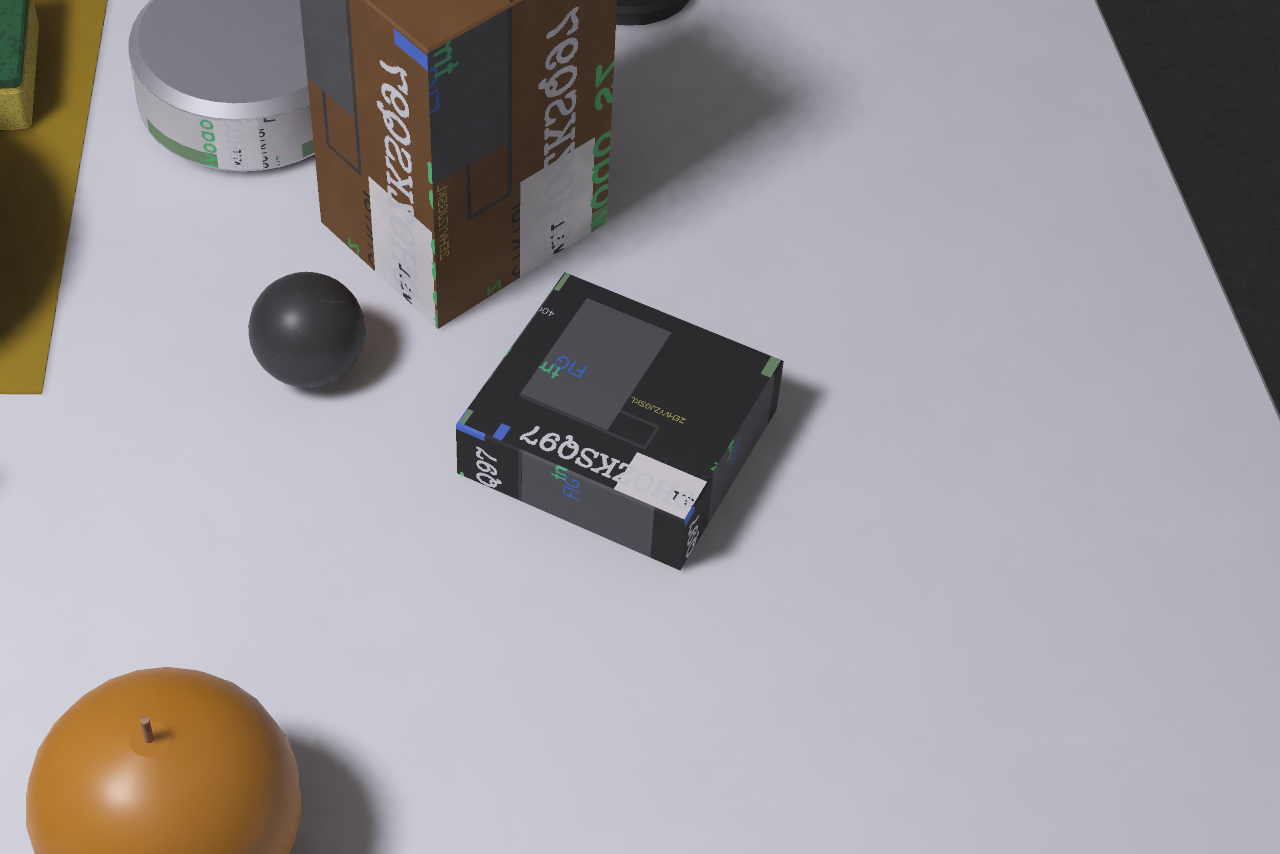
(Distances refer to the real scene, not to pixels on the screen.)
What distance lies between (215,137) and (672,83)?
0.181 meters

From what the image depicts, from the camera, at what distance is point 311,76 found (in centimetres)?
76.5

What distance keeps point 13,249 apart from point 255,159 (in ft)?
0.306

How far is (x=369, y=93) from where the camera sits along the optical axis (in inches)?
29.06

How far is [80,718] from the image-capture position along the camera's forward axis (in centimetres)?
61.9

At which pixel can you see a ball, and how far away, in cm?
(306, 329), 74.8 cm

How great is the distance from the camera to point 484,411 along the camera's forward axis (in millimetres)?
739

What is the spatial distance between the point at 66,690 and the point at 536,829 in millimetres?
155

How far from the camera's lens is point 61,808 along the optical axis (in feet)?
1.990

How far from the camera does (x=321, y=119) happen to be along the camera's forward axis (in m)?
0.777

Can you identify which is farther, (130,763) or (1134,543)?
(1134,543)

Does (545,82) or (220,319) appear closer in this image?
(545,82)

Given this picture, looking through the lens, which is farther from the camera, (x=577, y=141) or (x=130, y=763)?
(x=577, y=141)

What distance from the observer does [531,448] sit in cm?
73.0

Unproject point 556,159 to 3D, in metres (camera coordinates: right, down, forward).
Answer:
(-0.029, -0.093, 0.781)

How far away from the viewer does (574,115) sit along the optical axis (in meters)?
0.772

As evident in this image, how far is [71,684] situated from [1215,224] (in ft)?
4.780

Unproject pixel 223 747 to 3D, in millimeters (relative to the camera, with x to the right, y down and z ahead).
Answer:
(-114, 88, 613)
